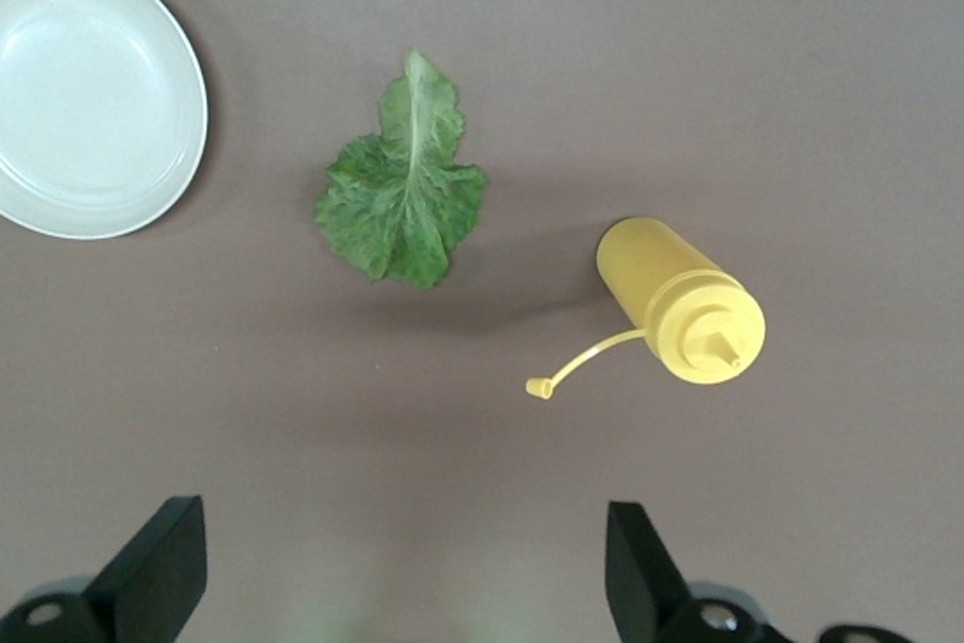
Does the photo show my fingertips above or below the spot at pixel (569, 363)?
Below
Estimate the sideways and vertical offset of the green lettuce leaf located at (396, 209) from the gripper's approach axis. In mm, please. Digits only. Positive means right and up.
(-32, 64)
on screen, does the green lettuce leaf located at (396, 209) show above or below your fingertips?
Above
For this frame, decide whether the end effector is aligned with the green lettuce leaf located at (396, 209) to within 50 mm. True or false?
False
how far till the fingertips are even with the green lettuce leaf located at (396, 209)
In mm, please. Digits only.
356
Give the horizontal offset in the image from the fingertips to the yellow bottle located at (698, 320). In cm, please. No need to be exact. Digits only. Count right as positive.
14
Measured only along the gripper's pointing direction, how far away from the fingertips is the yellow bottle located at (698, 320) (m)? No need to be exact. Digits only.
0.21
